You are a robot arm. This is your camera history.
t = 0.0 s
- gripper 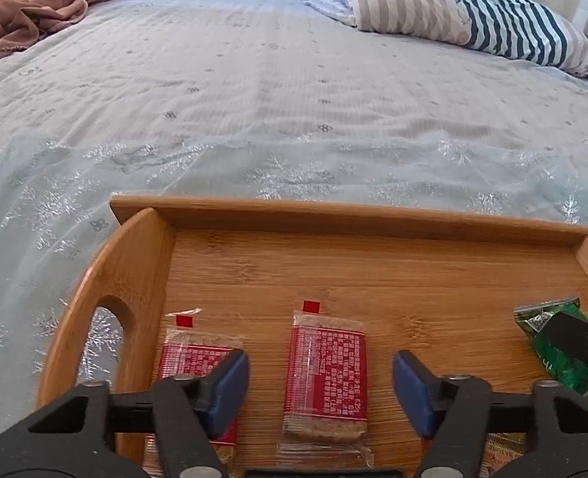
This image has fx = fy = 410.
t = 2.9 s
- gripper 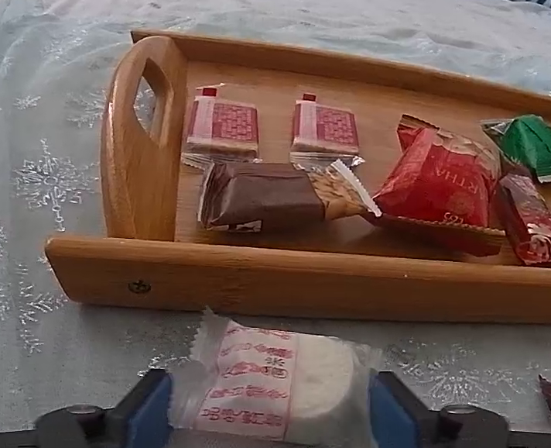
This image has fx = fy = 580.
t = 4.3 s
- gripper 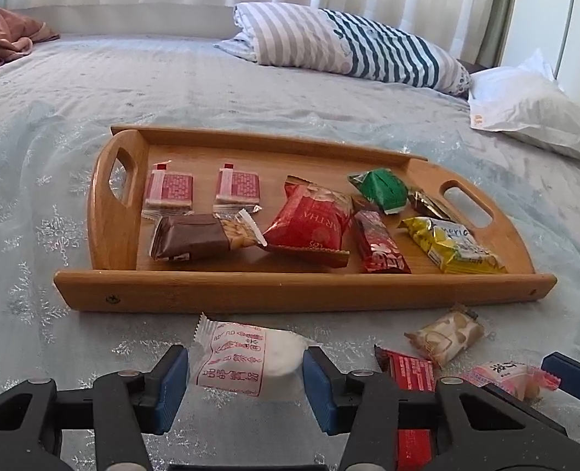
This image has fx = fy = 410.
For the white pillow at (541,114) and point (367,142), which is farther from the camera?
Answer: white pillow at (541,114)
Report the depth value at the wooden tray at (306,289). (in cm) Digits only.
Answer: 23.0
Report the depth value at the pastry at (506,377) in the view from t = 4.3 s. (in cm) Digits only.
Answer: 19.2
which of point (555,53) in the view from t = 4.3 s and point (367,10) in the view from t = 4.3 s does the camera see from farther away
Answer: point (367,10) in the view from t = 4.3 s
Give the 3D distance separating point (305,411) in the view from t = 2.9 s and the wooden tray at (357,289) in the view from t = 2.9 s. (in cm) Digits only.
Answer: 6.3
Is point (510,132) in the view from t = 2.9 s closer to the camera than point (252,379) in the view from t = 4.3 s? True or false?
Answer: false
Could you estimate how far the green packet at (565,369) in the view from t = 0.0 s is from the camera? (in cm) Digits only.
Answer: 17.1
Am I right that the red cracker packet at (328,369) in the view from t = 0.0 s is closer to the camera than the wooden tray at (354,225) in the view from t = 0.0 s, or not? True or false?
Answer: true
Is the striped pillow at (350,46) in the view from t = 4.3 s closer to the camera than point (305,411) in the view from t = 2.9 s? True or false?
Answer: false
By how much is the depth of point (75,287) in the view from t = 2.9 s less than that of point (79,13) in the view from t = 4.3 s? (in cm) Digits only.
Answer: 113.1
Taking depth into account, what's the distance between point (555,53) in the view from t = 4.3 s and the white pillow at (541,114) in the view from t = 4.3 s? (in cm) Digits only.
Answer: 66.5
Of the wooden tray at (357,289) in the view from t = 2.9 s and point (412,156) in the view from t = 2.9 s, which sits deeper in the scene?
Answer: point (412,156) in the view from t = 2.9 s
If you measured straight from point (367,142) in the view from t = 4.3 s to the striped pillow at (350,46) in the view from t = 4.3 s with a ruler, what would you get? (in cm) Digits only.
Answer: 83.1
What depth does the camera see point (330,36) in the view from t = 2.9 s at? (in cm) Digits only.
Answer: 52.1
